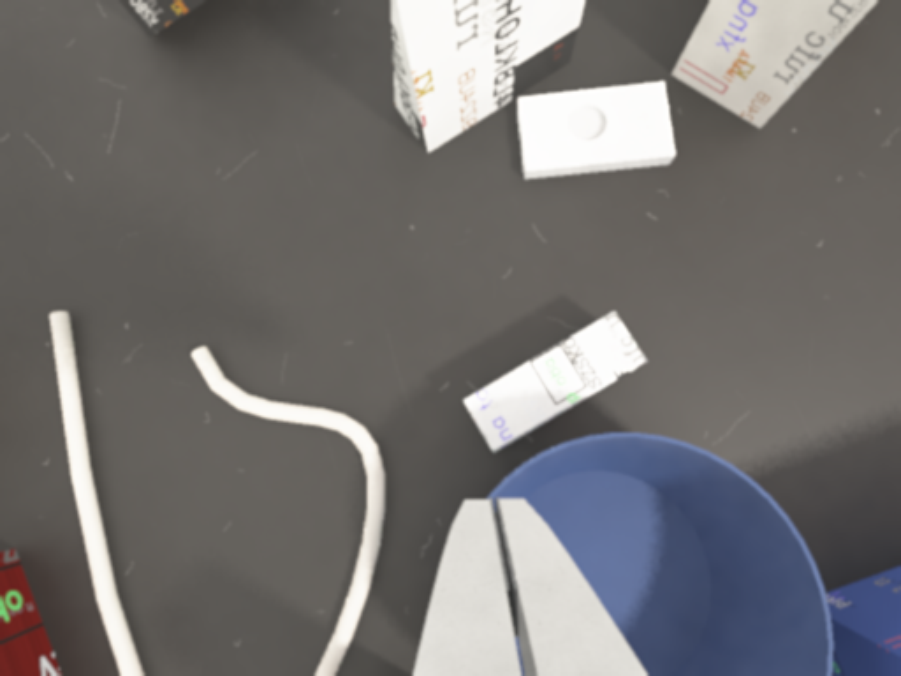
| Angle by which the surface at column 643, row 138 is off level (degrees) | 0 |
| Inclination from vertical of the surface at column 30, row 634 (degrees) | 0 |
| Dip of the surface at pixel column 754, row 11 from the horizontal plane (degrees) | 90 |
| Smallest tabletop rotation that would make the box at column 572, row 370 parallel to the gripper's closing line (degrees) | 29 |
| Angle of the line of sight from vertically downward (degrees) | 10 |
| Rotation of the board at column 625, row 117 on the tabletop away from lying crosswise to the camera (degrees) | 5 |
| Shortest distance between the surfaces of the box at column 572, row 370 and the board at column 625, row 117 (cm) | 6.6 |
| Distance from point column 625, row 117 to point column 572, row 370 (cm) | 11.3 |
